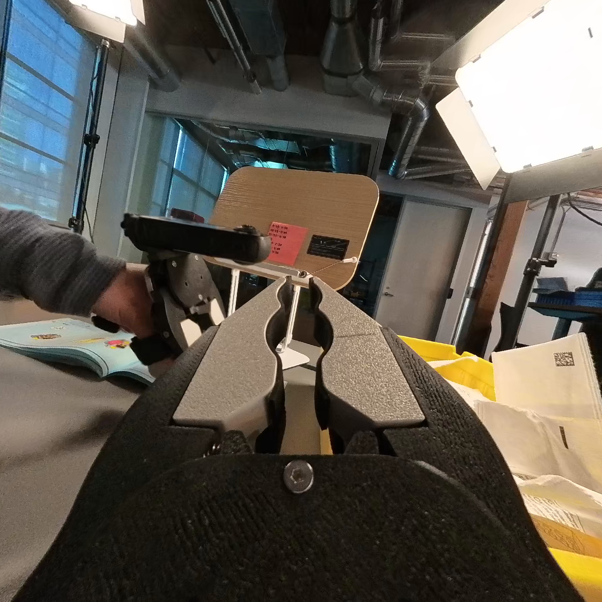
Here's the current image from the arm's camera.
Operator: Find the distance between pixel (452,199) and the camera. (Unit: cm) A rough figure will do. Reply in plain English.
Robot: The estimated depth of pixel (452,199) from the camera is 367 centimetres.
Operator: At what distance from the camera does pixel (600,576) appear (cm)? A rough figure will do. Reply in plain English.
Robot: The camera is separated from pixel (600,576) by 12 centimetres.
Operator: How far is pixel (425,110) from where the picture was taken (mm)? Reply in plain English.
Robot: Pixel (425,110) lies at roughly 2392 millimetres from the camera.
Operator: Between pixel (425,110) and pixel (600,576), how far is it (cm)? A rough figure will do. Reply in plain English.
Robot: Going straight from pixel (600,576) to pixel (425,110) covers 316 centimetres.
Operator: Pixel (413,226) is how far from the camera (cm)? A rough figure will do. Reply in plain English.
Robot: The estimated depth of pixel (413,226) from the camera is 390 centimetres.
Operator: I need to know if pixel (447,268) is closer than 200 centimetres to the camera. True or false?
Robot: false
